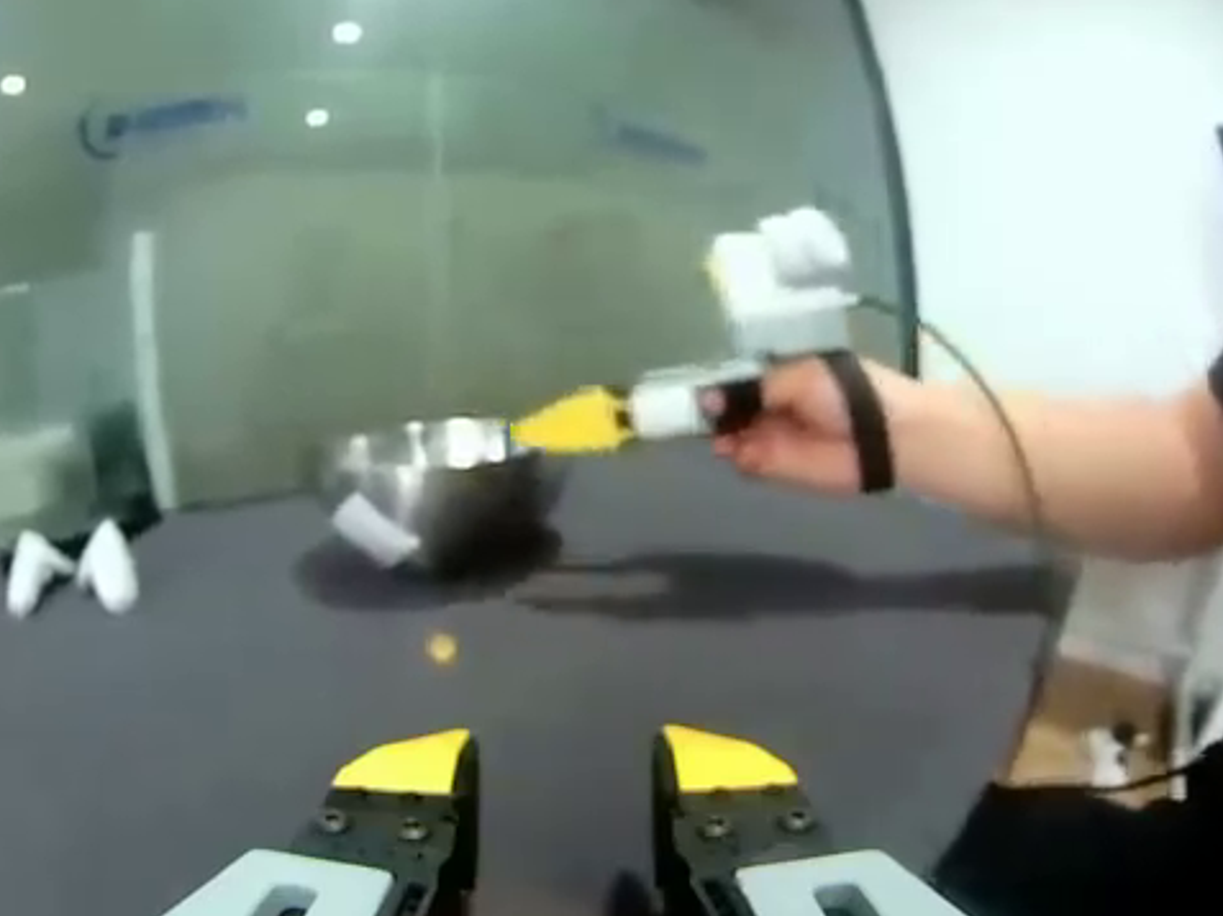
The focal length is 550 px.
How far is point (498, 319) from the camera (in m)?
0.767
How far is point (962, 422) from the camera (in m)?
0.234
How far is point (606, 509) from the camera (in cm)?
50.1
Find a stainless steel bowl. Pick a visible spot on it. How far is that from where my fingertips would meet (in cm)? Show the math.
Where the fingertips would meet: pixel (558, 685), depth ≈ 12.4 cm
Stainless steel bowl: pixel (424, 493), depth ≈ 31.0 cm
Forward = object depth - fingertip depth = 31.0 - 12.4 = 18.6 cm
Right of the fingertips ≈ -8.2 cm
Down from the fingertips ≈ -4.0 cm
Total distance = √(forward² + right² + down²) = √(18.6² + (-8.2)² + (-4.0)²) = 20.7 cm
